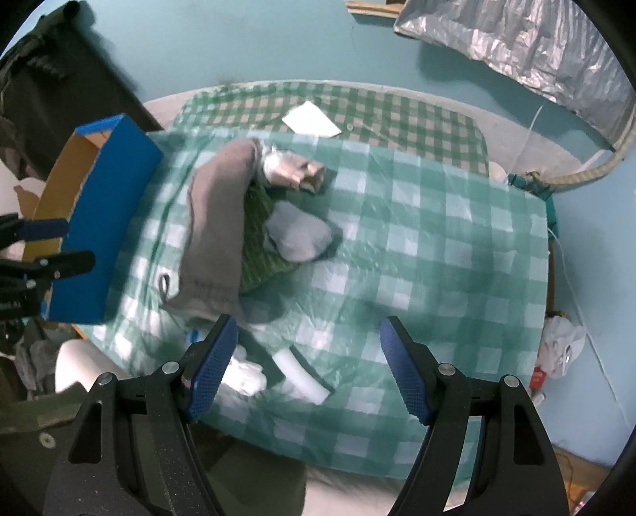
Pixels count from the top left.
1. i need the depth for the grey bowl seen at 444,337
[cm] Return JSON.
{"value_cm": null}
